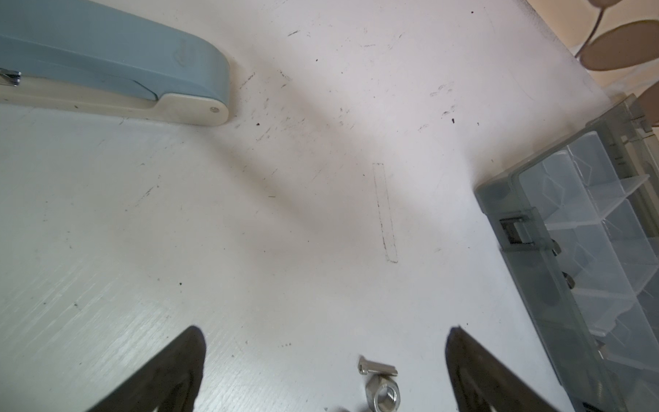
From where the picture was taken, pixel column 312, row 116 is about 0.224 m away.
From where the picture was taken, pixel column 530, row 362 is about 0.256 m away.
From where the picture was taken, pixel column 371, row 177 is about 0.233 m away.
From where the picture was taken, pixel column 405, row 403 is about 0.206 m away.
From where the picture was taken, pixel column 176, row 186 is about 0.179 m away.
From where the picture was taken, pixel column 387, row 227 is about 0.229 m away.
